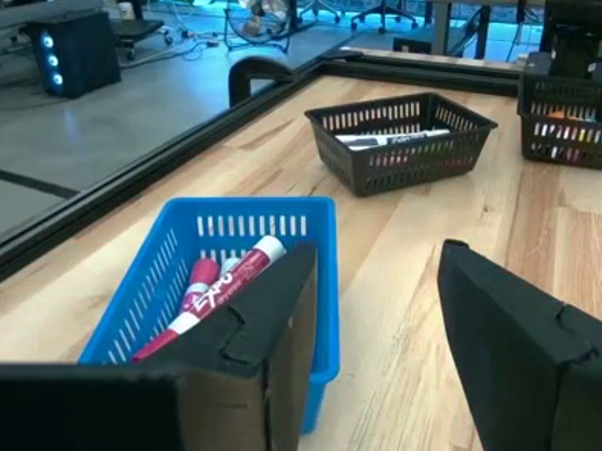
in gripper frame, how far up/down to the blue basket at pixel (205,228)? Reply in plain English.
The gripper's vertical error to the blue basket at pixel (205,228), expressed in its own frame, is 8.8 centimetres down.
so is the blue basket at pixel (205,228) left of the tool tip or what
yep
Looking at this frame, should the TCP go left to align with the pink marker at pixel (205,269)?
yep
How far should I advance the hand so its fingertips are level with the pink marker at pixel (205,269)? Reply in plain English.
Looking down the gripper's axis, the fingertips are behind the pink marker at pixel (205,269) by 18.8 centimetres.
